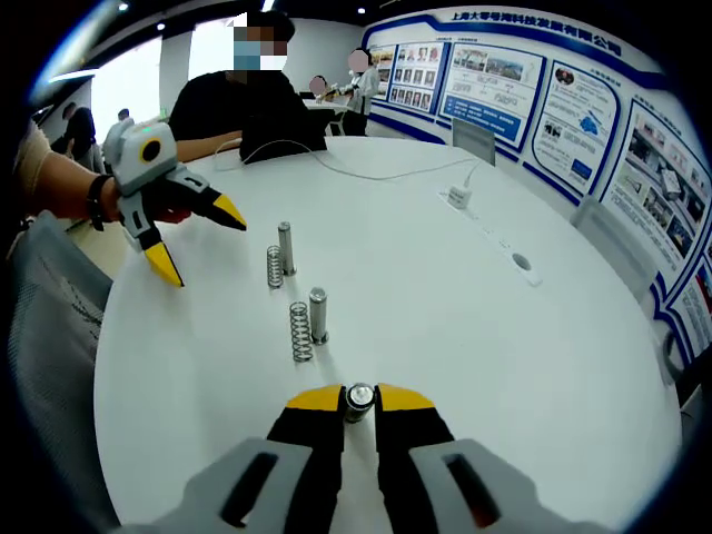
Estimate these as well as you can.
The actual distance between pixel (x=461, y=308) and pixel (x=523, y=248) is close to 24 cm.
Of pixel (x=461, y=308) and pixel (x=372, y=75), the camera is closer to pixel (x=461, y=308).
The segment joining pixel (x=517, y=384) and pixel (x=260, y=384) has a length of 23 cm.
